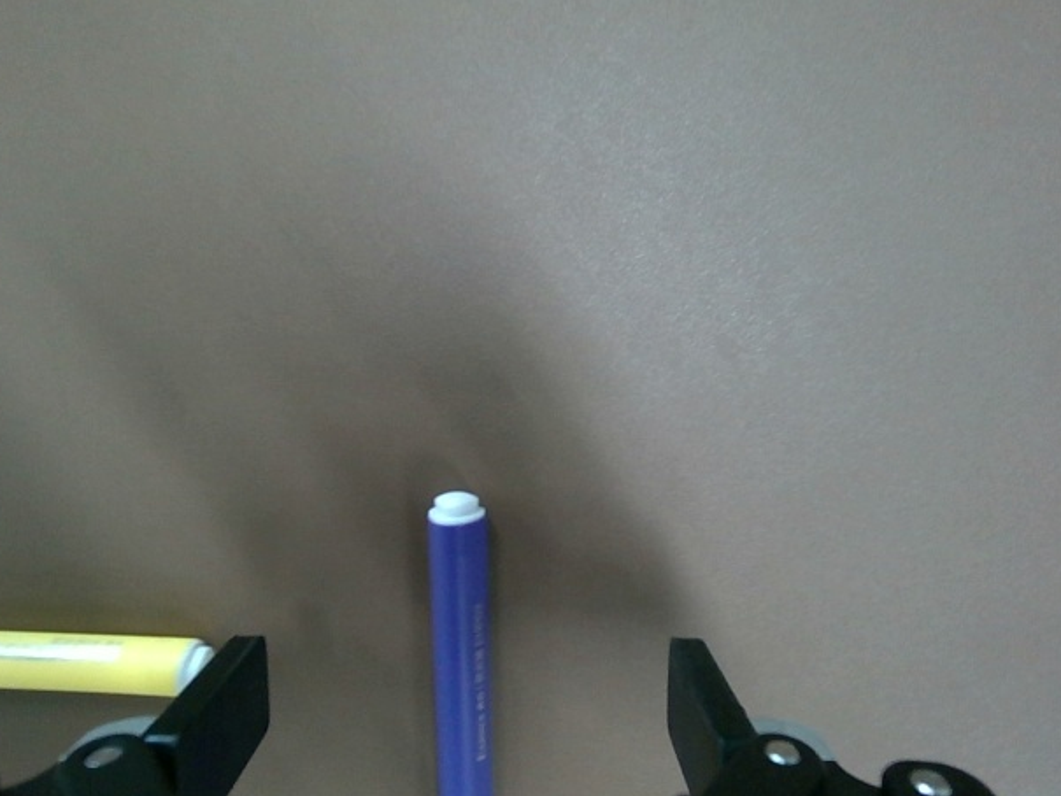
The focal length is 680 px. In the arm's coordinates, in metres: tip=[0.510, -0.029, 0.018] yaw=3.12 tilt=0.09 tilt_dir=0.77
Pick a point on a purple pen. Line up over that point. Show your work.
Purple pen: pixel (463, 654)
Spot straight below the gripper: (478, 618)
Error right in the picture ≈ -0.004 m
Error up in the picture ≈ -0.010 m
Picture right, in the arm's axes = (cos(yaw), sin(yaw)) = (cos(3.12), sin(3.12)) = (-1.000, 0.022)
Picture up, in the arm's axes = (-sin(yaw), cos(yaw)) = (-0.022, -1.000)
Move = error right × picture right + error up × picture up = -0.004 × (-1.000, 0.022) + (-0.010) × (-0.022, -1.000) = (0.004, 0.010) m
New position = tip + move = (0.510, -0.029) + (0.004, 0.010) = (0.514, -0.019) m
Length of the move = √(0.004² + 0.010²) = 0.011 m
Lined up before the move (within 0.02 m)? 0.011 < 0.02, so yes
